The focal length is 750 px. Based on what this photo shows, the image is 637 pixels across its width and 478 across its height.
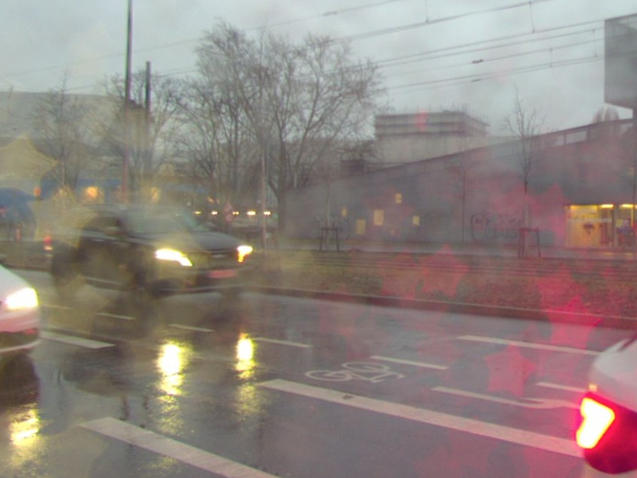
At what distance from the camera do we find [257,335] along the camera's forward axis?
57.9ft

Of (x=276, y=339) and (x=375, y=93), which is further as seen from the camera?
(x=375, y=93)

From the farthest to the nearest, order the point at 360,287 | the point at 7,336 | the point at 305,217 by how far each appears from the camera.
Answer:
1. the point at 305,217
2. the point at 360,287
3. the point at 7,336

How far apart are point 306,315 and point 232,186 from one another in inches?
2229

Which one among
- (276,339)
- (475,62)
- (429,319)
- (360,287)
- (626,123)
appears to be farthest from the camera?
(626,123)

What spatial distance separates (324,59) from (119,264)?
2699 inches

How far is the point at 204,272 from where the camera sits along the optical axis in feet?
43.3

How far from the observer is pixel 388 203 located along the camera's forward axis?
57543 millimetres

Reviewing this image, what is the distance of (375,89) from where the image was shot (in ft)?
248

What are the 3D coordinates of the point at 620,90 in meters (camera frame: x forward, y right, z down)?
(41.43, 17.61, -8.43)

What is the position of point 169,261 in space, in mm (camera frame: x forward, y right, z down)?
(13137, -2425, 360)

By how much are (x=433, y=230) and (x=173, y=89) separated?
113 feet

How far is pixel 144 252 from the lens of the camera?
42.8 feet

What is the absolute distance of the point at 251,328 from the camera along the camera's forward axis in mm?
17528

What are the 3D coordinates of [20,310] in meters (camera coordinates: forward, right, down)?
(8.42, -3.01, 0.70)

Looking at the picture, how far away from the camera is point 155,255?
13077 mm

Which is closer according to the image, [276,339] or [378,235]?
[276,339]

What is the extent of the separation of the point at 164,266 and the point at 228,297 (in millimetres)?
1162

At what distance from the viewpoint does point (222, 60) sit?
76591 millimetres

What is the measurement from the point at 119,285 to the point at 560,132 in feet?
122

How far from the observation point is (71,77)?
2511cm

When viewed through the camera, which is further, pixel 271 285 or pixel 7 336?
pixel 271 285

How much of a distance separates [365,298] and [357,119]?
2684 inches
